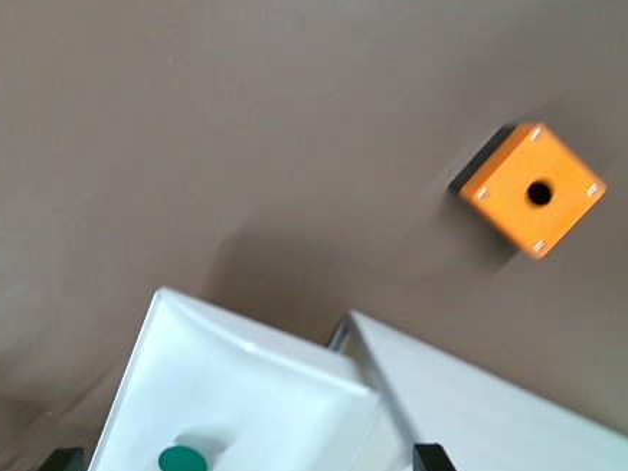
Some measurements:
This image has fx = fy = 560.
Prompt: Estimate the real-world distance between the spot at pixel column 235, row 232 and the spot at pixel column 313, row 75.
A) 1.7 inches B) 5.8 inches C) 0.9 inches D) 3.1 inches
Response: B

Prompt: Looking at this photo, what's the depth of the spot at pixel column 235, row 232?
A) 6.1 inches B) 33.5 inches C) 19.0 inches D) 10.8 inches
Response: C

Prompt: What's the distance to the spot at pixel column 582, row 225 from the camera position?
A) 90.8 inches B) 42.6 inches C) 20.0 inches
Response: C

Prompt: distance from camera to the spot at pixel column 78, row 416?
A) 19.9 inches B) 43.6 inches
Response: A

Prompt: Between the spot at pixel column 484, row 405 and the spot at pixel column 520, row 425, what's the distance?
A) 2.1 inches B) 4.0 inches C) 0.6 inches D) 1.1 inches
Response: D

Prompt: If I drew a straight line from the spot at pixel column 61, row 88 to the spot at pixel column 78, row 416, how long would it be?
A) 11.7 inches B) 1.3 inches C) 2.7 inches D) 5.6 inches
Response: A

